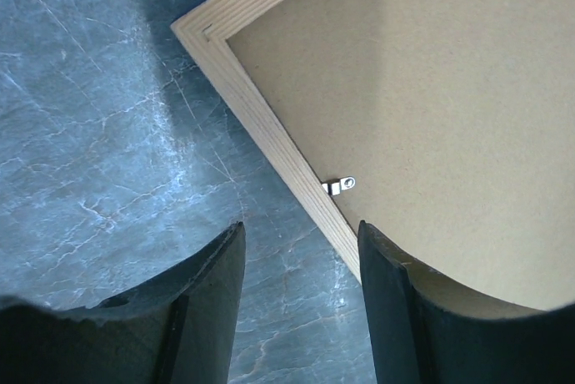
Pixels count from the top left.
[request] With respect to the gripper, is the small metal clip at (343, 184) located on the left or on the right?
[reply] Right!
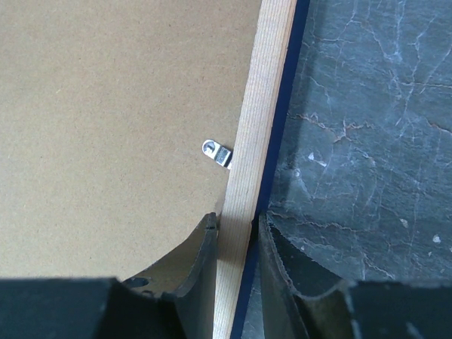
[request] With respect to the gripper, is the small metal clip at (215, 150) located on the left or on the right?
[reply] Left!
